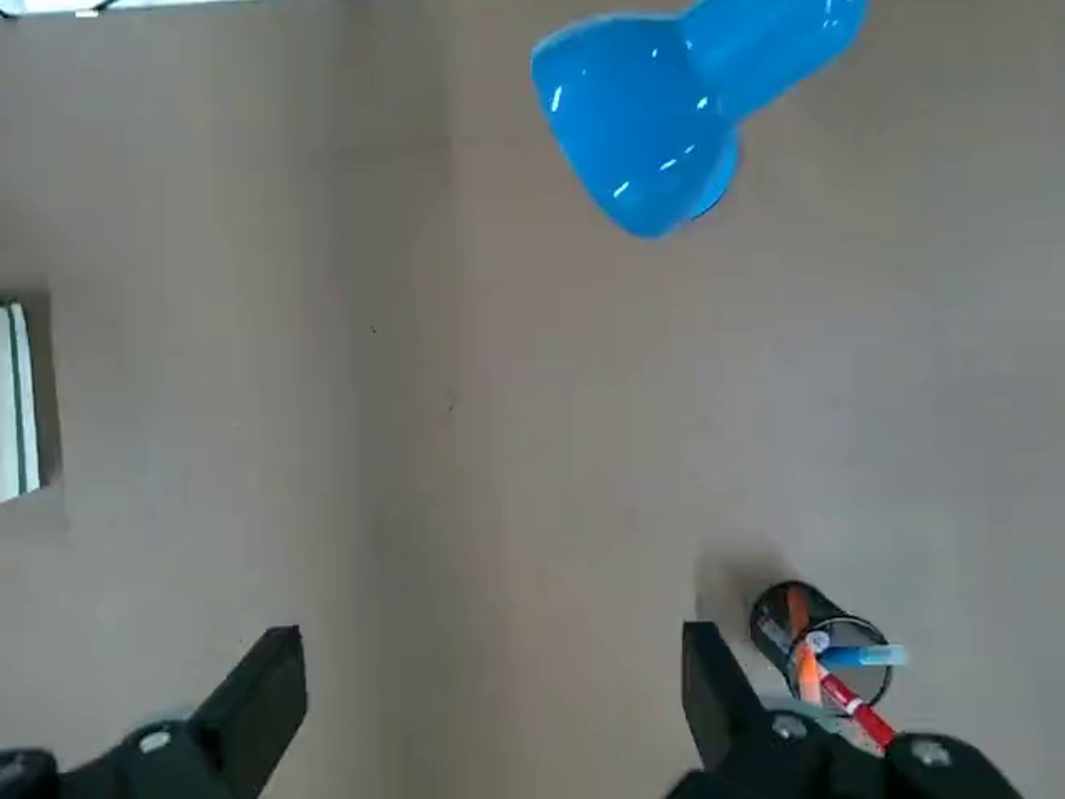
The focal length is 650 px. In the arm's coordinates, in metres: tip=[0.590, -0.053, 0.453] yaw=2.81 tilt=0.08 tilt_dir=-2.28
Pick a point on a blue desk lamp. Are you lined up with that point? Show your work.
Blue desk lamp: at (644, 92)
Where the gripper would land: (513, 441)
Gap right in the image ≈ 0.062 m
Gap up in the image ≈ 0.183 m
Image right, in the arm's axes = (cos(yaw), sin(yaw)) = (cos(2.81), sin(2.81)) = (-0.946, 0.326)
Image up, in the arm's axes = (-sin(yaw), cos(yaw)) = (-0.326, -0.946)
Move = gap right × image right + gap up × image up = 0.062 × (-0.946, 0.326) + 0.183 × (-0.326, -0.946) = (-0.118, -0.153) m
Goal = tip + move = (0.590, -0.053) + (-0.118, -0.153) = (0.472, -0.206) m
Length of the move = √((-0.118)² + (-0.153)²) = 0.193 m
Lined up (within 0.02 m)? 0.193 ≥ 0.02, so no
